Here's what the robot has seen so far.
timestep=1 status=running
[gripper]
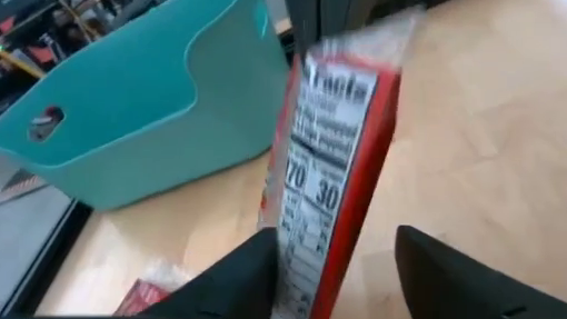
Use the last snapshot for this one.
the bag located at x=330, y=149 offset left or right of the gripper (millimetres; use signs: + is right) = -4
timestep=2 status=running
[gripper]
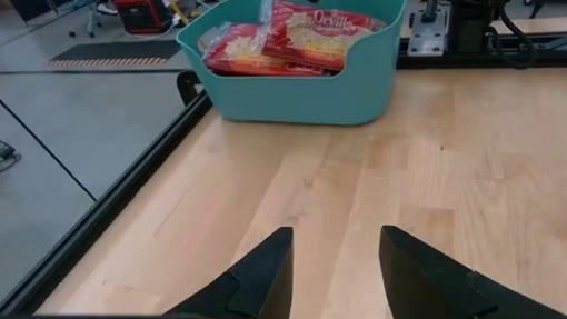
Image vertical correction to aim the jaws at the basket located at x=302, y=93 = up
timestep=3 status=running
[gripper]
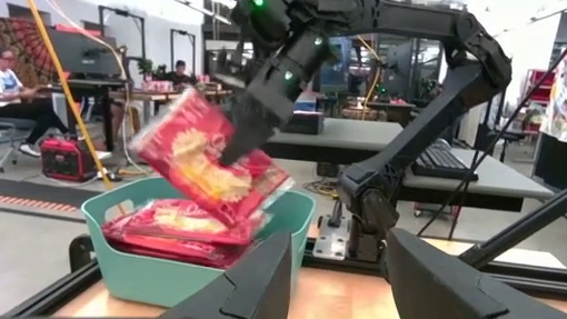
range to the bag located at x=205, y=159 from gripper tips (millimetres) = 335
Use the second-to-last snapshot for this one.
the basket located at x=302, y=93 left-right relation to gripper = left
